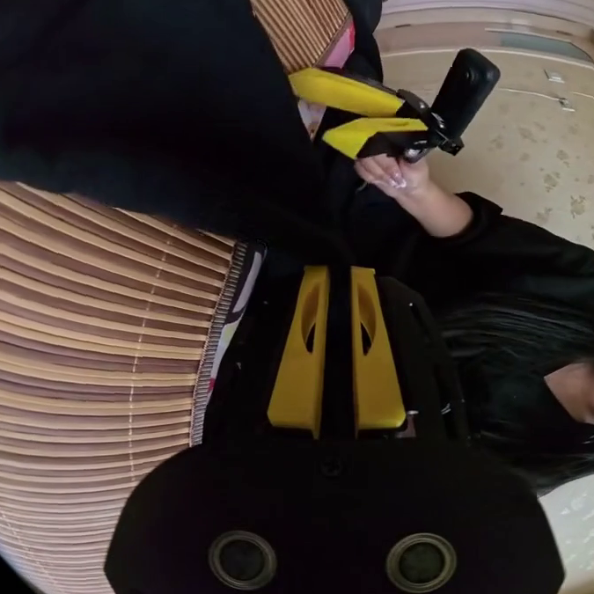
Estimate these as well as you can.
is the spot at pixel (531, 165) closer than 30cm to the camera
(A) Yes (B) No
(B) No
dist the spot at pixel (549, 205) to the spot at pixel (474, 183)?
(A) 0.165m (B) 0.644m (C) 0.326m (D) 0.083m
(C) 0.326m
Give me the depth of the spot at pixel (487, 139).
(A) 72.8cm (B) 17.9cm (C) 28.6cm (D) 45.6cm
(A) 72.8cm
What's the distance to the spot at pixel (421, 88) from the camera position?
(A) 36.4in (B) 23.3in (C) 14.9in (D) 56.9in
(A) 36.4in
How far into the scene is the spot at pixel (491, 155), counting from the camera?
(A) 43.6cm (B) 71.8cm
(B) 71.8cm
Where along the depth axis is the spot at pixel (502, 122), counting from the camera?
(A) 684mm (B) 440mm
(A) 684mm
